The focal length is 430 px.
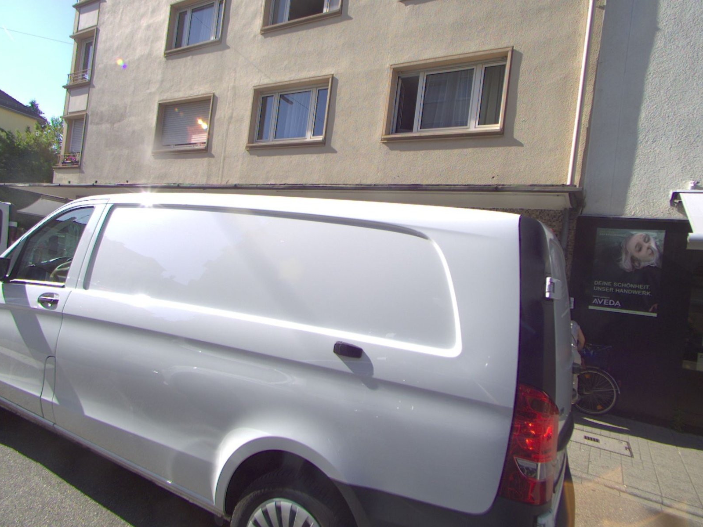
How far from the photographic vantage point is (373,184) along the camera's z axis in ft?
28.6

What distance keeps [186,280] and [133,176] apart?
12149mm

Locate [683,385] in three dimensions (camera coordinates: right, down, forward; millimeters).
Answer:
(4571, 1617, 6038)

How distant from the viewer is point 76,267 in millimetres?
2787

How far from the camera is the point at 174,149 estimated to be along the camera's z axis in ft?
40.2

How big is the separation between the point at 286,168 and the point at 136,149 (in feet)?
19.2

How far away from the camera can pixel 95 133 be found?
14023 millimetres

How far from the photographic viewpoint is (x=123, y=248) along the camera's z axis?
8.70 ft

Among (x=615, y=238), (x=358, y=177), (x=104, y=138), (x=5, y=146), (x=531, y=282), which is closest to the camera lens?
(x=531, y=282)

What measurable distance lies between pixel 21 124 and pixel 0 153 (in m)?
8.50

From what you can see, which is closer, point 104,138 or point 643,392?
point 643,392

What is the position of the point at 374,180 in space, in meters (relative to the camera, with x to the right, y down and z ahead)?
(0.44, -1.60, 8.72)

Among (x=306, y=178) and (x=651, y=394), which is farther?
(x=306, y=178)

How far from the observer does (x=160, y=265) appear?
2450mm

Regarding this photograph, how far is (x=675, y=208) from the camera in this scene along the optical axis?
6269 mm

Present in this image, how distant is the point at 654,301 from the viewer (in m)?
6.25

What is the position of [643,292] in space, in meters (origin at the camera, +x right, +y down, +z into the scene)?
(4.19, 0.41, 6.33)

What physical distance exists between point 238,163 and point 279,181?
1444 mm

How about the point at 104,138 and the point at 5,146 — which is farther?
the point at 5,146

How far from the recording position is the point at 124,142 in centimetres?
1314

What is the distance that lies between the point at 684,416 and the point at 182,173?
1157 centimetres

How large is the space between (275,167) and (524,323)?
30.0 ft

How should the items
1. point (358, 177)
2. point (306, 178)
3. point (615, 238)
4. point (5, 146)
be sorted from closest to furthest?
point (615, 238) → point (358, 177) → point (306, 178) → point (5, 146)
